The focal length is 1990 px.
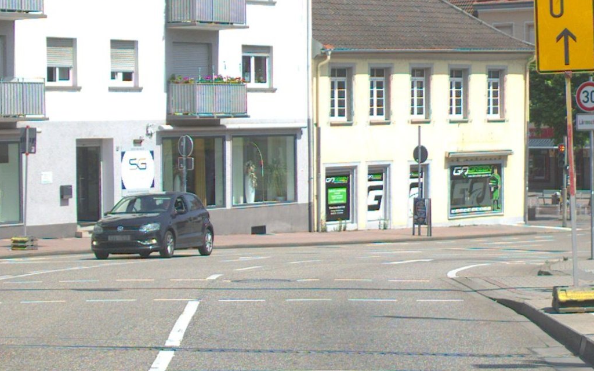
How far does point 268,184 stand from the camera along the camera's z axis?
64655 mm

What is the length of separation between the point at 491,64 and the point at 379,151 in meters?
7.24

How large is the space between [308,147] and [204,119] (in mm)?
6061

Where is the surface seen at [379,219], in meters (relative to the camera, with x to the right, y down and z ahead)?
(2.84, 1.16, 68.63)

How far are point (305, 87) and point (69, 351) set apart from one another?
49539mm

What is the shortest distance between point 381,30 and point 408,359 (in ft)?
179

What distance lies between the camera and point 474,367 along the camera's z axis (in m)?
14.9

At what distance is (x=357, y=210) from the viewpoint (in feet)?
223

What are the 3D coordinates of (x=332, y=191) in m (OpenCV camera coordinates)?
(1.19, 0.21, 66.56)

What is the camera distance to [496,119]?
73641 millimetres

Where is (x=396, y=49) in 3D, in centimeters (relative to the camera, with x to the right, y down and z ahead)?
(342, -465, 6823)

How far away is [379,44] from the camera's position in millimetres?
67731

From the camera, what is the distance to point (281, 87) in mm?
64096

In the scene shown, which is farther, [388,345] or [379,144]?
[379,144]

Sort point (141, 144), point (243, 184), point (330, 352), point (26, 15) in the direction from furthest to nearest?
point (243, 184)
point (141, 144)
point (26, 15)
point (330, 352)

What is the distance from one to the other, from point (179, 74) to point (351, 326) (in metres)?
42.2

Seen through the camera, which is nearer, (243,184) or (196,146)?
(243,184)

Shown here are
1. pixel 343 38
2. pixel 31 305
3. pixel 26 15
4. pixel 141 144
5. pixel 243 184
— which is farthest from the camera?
pixel 343 38

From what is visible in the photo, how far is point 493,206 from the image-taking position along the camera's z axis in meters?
73.9

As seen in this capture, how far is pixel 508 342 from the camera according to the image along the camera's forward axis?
55.0ft

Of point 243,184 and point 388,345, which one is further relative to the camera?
point 243,184

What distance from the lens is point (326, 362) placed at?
15.1 metres

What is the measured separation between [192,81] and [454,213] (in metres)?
15.3
